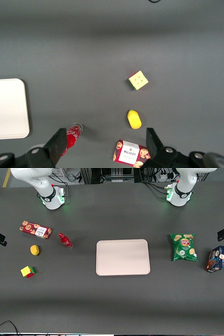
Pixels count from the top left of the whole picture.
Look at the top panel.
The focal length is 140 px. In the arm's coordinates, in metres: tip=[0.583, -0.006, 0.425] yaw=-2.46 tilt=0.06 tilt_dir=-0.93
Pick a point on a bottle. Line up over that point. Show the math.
Bottle: at (72, 137)
Where the gripper would land: (111, 89)
Error right in the picture: about -0.147 m
Error up in the picture: about -0.163 m
Picture right, in the arm's axes = (cos(yaw), sin(yaw)) = (cos(-2.46), sin(-2.46)) = (-0.777, -0.630)
Picture up, in the arm's axes = (-sin(yaw), cos(yaw)) = (0.630, -0.777)
Move = error right * picture right + error up * picture up = -0.147 * (-0.777, -0.630) + (-0.163) * (0.630, -0.777) = (0.012, 0.219) m
Goal = tip + move = (0.583, -0.006) + (0.012, 0.219) = (0.595, 0.213) m
Length of the move = sqrt(0.012^2 + 0.219^2) = 0.219 m
Lined up to begin with (within 0.02 m)? 0.219 >= 0.02, so no
